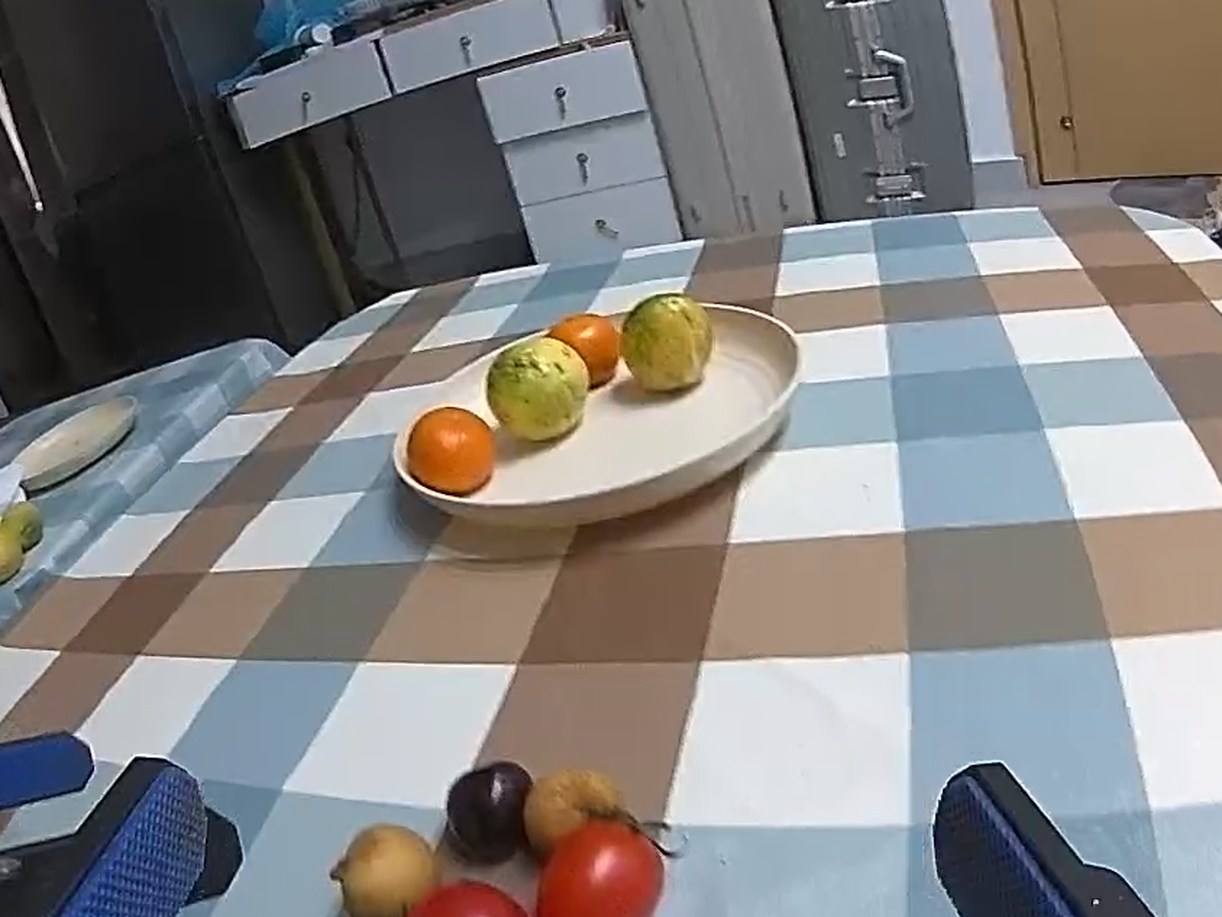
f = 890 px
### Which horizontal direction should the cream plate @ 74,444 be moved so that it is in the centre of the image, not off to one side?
Right

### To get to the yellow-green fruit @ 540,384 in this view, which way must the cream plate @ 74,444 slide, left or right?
Right

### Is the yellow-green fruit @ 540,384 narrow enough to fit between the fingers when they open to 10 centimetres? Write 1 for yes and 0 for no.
1

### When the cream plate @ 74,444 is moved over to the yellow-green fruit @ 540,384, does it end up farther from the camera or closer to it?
Closer

